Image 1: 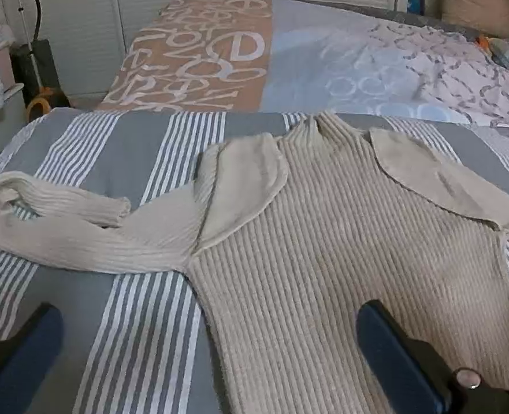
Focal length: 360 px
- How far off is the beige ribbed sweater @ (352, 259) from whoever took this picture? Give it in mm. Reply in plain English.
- The range from the camera to the beige ribbed sweater @ (352, 259) is 322 mm.
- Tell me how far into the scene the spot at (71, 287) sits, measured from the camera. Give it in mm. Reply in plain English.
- Along the camera's viewing axis, the spot at (71, 287) is 291 mm out.
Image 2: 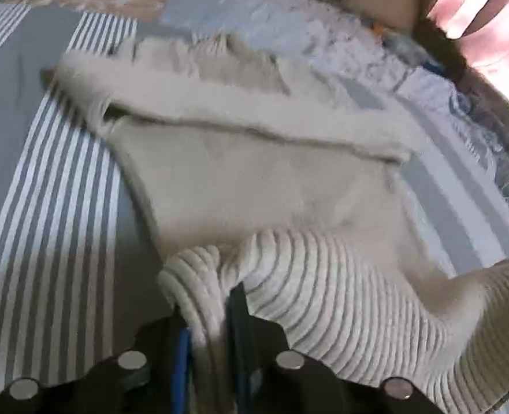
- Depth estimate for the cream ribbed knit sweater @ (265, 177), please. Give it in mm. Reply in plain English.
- Judging by eye, the cream ribbed knit sweater @ (265, 177) is 322 mm from the camera.
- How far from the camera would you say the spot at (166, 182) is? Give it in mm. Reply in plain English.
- The picture puts the spot at (166, 182) at a depth of 269 mm.
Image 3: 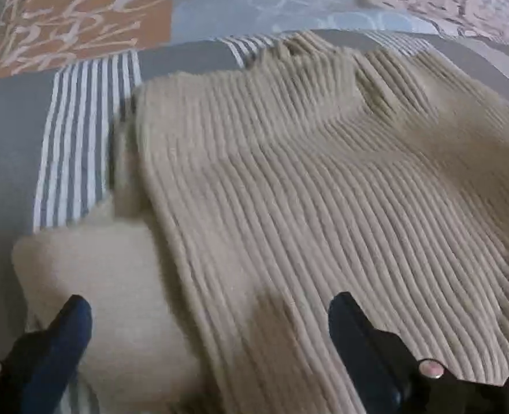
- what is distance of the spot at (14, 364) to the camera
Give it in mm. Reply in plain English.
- Measured from the camera, the spot at (14, 364) is 63 mm away.
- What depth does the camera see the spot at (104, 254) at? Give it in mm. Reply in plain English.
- The distance from the camera to the spot at (104, 254) comes out to 145 mm.
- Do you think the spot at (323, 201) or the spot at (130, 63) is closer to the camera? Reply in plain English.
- Of the spot at (323, 201) and the spot at (130, 63), the camera is closer to the spot at (323, 201).
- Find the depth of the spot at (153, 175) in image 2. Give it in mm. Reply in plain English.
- The spot at (153, 175) in image 2 appears at a camera distance of 268 mm.
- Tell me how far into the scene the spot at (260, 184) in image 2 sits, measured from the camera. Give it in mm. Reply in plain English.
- The spot at (260, 184) in image 2 is at a depth of 314 mm.
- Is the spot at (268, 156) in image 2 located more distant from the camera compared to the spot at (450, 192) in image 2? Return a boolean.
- False
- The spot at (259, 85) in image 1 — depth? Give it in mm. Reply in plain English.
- The spot at (259, 85) in image 1 sits 1056 mm from the camera.
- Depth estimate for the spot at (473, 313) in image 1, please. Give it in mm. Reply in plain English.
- The z-distance from the camera to the spot at (473, 313) in image 1 is 270 mm.
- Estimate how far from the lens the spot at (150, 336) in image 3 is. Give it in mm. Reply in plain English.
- The z-distance from the camera to the spot at (150, 336) in image 3 is 126 mm.
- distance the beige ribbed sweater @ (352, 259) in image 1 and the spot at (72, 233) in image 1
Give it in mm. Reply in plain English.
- The beige ribbed sweater @ (352, 259) in image 1 and the spot at (72, 233) in image 1 sit about 267 mm from each other.
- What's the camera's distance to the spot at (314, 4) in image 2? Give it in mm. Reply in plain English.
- The spot at (314, 4) in image 2 has a depth from the camera of 1853 mm.
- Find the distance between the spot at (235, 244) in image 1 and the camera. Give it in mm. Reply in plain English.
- Along the camera's viewing axis, the spot at (235, 244) in image 1 is 333 mm out.
